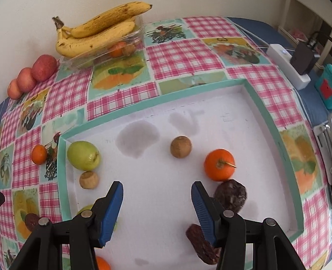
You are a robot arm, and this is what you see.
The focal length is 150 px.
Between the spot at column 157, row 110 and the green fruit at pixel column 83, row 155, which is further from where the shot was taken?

The spot at column 157, row 110

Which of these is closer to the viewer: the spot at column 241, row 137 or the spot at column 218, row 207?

The spot at column 218, row 207

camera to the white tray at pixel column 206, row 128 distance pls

0.20 metres

